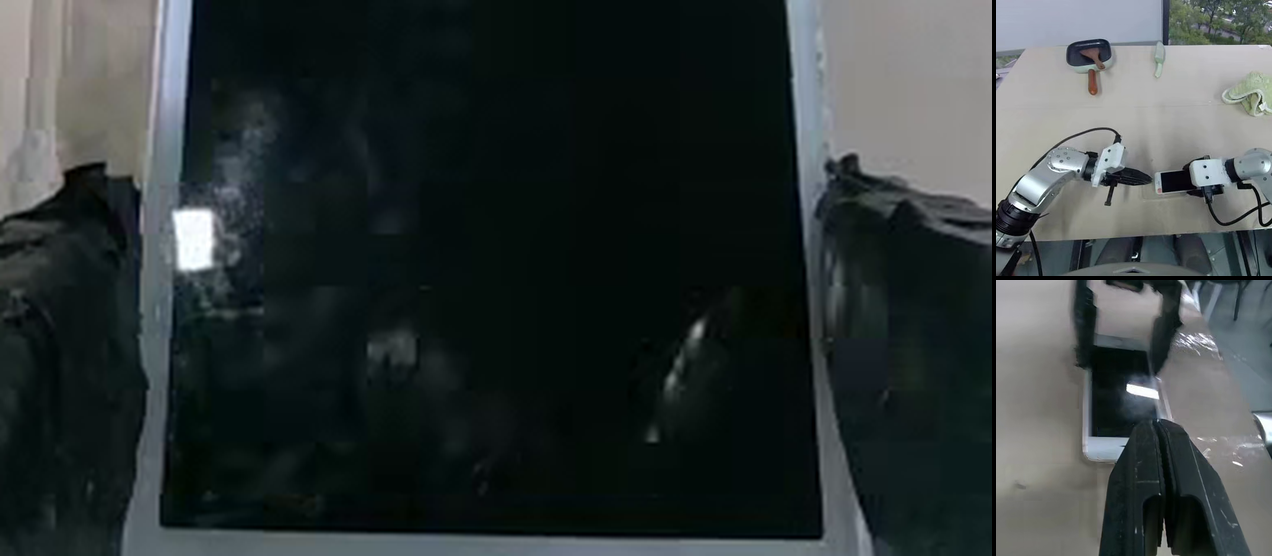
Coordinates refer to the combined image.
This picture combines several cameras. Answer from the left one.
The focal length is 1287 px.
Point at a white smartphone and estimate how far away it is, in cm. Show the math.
Pixel: (489, 50)
Edge pixels: (153, 74), (824, 121)
Span in the image = √((824 - 153)² + (121 - 74)²) = 673 px
True span ≈ 5.5 cm
Depth = focal length · true span / span in the image = 1287 · 5.5 / 673 = 10.5 cm
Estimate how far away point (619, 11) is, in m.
0.106
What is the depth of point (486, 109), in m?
0.103
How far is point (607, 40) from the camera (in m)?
0.105
